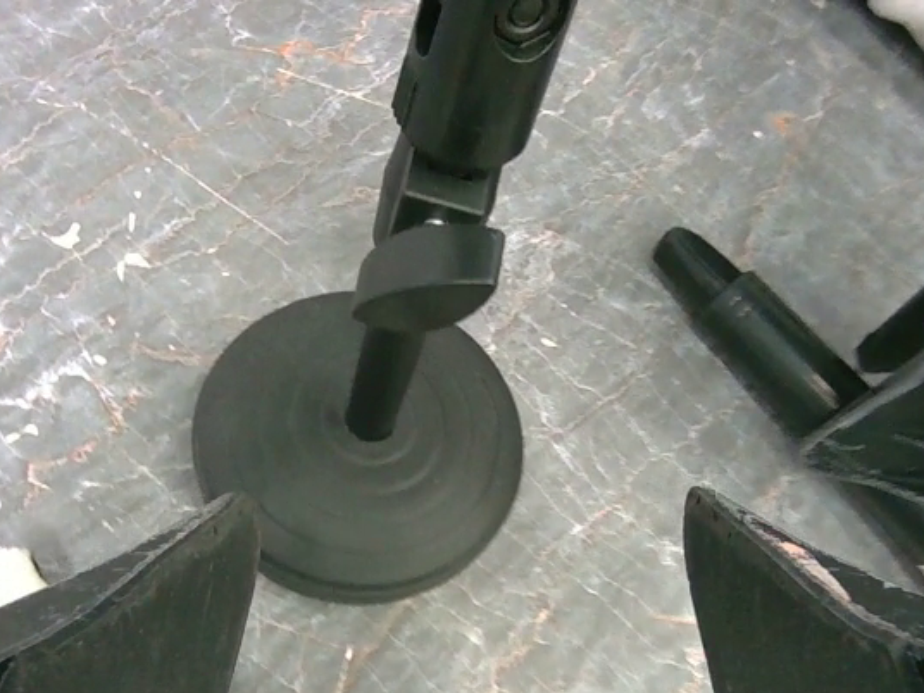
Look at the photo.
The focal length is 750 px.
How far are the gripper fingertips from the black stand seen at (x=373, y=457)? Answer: approx 97 mm
